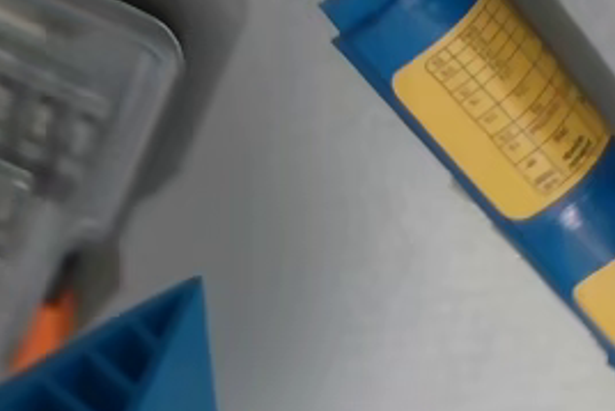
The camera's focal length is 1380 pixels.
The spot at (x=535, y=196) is 3 centimeters above the table.
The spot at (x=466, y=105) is 3 centimeters above the table.
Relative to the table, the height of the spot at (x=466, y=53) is 3 centimeters.
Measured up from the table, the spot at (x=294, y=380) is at 0 centimeters.
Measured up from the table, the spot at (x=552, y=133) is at 3 centimeters.
